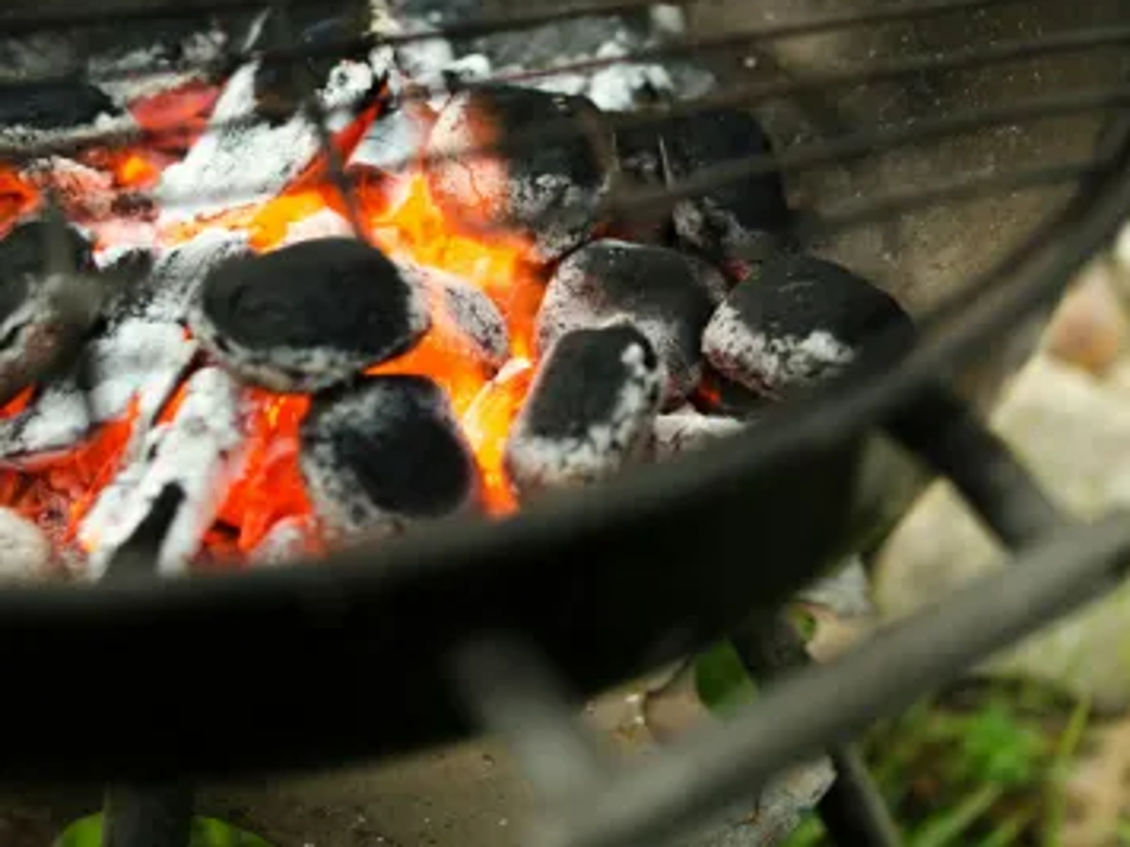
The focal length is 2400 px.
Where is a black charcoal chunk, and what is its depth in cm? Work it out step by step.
Position in the image: (309, 315)
Endpoints: (192, 321), (426, 306)
Span in pixels = sqrt((426 - 192)**2 + (321 - 306)**2) = 234 px
Actual span ~ 5.7 cm
Depth = focal length * actual span / span in pixels = 2400 * 5.7 / 234 = 58.5 cm
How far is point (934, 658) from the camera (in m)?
0.493
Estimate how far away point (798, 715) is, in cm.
48.0
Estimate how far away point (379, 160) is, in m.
0.685
